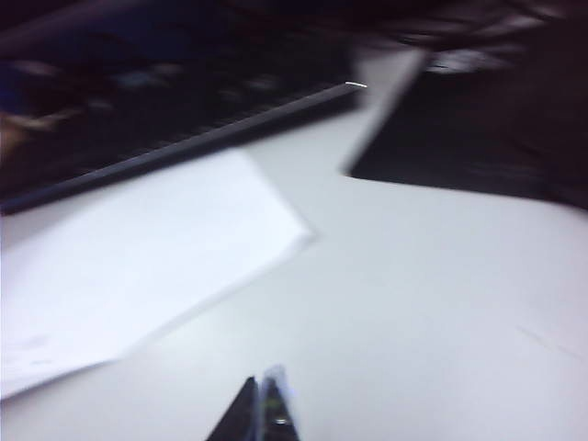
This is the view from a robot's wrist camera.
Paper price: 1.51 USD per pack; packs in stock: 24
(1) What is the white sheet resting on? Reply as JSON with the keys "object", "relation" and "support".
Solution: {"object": "white sheet", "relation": "on", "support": "pale tabletop"}
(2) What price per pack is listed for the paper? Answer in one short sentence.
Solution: The listed price is 1.51 USD per pack.
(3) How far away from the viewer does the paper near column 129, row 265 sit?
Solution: Approximately 34.2 centimeters.
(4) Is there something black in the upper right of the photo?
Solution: Yes, there is a black object in the upper right.
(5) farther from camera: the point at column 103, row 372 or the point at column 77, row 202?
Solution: The point at column 77, row 202, it's more distant.
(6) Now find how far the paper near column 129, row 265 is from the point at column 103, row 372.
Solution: ~9.5 centimeters
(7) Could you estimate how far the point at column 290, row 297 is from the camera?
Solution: Maybe 26.0 centimeters.
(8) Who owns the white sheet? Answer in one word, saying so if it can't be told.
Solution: Unknown
